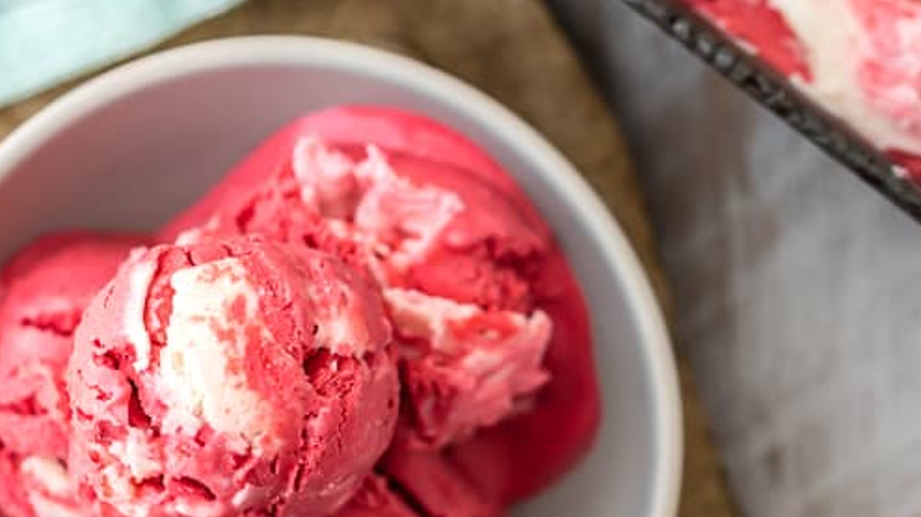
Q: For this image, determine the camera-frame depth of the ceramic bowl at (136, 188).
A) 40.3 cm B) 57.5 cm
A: B)
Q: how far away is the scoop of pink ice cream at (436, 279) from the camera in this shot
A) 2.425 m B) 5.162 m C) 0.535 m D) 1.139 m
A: C)
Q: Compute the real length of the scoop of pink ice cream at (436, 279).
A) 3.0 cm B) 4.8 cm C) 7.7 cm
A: C)
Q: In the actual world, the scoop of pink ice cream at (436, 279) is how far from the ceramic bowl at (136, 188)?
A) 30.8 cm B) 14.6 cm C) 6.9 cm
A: C)
